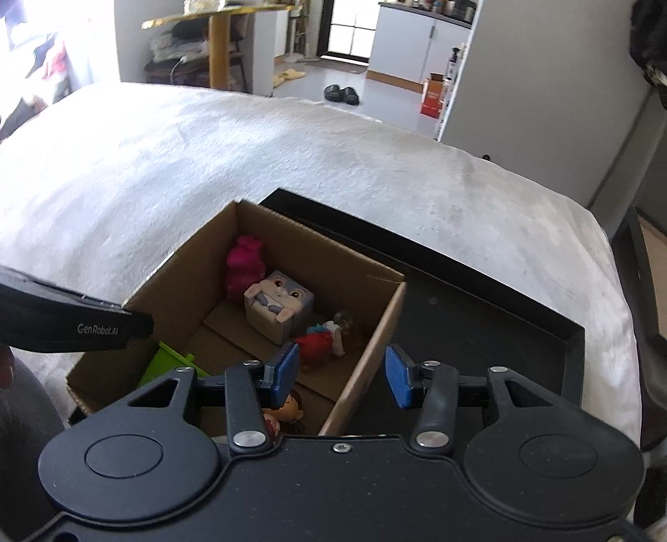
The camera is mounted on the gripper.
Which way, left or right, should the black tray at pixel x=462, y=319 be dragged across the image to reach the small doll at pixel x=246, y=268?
left

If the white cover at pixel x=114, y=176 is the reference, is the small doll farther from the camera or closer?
closer

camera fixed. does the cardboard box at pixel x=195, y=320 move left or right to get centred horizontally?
right

